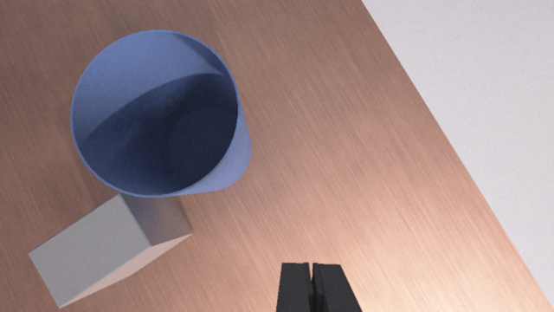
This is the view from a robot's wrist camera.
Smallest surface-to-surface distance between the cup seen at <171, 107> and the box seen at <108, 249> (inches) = 0.4
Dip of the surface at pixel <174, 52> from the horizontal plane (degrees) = 87
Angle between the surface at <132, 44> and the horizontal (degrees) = 87
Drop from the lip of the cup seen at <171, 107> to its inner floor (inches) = 5.0
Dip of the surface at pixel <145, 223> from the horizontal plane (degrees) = 90
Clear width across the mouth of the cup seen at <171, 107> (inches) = 3.2
